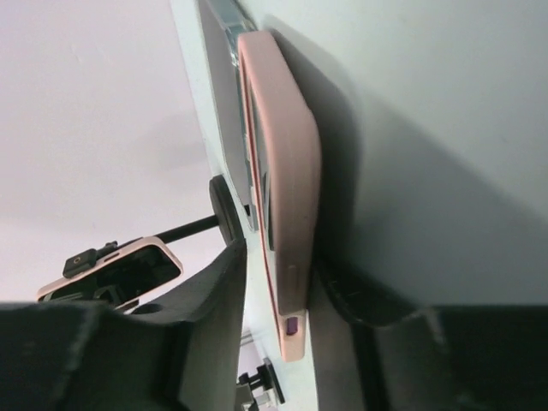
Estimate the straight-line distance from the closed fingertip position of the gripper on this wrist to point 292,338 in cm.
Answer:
4.4

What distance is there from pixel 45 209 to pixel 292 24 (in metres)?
0.58

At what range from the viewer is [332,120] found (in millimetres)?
91

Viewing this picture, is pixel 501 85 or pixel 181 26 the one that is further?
pixel 181 26

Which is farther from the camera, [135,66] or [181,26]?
[135,66]

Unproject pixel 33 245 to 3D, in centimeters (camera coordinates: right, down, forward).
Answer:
(-42.3, 6.5, 57.4)

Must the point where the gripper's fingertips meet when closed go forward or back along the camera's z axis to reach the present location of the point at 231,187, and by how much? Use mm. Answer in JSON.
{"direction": "forward", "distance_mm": 235}

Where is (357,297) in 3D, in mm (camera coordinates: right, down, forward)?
(20, 22, 83)

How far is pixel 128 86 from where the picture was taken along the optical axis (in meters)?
0.46

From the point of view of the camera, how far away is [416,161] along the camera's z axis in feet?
0.21

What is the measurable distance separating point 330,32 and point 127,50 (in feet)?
1.44

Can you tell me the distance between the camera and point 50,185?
20.21 inches

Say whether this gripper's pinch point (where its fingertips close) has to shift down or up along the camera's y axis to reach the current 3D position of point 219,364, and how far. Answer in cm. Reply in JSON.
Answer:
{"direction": "down", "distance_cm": 2.0}

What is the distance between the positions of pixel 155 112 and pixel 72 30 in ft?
0.45

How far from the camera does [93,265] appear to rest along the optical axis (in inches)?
14.17

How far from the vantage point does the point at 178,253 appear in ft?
2.36

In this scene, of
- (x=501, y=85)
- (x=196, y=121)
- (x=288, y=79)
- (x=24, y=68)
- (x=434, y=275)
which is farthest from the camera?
(x=196, y=121)

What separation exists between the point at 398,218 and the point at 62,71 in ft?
1.60

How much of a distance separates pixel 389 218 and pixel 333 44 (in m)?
0.04

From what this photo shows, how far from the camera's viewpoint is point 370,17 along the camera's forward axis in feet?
0.20

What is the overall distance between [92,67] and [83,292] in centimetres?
28.2

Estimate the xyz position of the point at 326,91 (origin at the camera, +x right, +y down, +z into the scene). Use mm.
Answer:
(13, -31, 89)

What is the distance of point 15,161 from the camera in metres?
0.47

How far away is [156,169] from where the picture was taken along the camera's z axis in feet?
1.84

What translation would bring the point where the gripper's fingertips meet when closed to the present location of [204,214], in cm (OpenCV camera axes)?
(-14.6, -0.4, 51.9)

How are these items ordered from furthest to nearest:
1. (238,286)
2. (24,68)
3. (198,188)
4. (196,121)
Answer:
(198,188)
(196,121)
(24,68)
(238,286)

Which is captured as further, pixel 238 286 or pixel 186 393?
pixel 238 286
